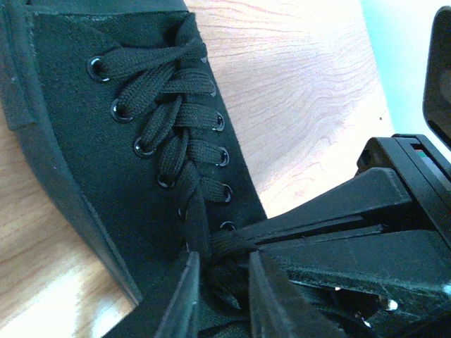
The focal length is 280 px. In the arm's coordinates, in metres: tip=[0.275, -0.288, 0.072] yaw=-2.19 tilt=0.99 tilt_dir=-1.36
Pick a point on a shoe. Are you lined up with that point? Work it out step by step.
Shoe: at (118, 119)
Going straight down, the gripper lands at: (223, 269)
Error right in the picture ≈ -0.031 m
Error up in the picture ≈ 0.054 m
Picture right, in the arm's axes = (cos(yaw), sin(yaw)) = (cos(-2.19), sin(-2.19)) = (-0.580, -0.814)
Picture up, in the arm's axes = (-sin(yaw), cos(yaw)) = (0.814, -0.580)
Move = error right × picture right + error up × picture up = -0.031 × (-0.580, -0.814) + 0.054 × (0.814, -0.580) = (0.062, -0.006) m
Goal = tip + move = (0.275, -0.288) + (0.062, -0.006) = (0.337, -0.294) m
Distance to move = √(0.062² + (-0.006)²) = 0.062 m
Lined up (within 0.02 m)? 0.062 ≥ 0.02, so no
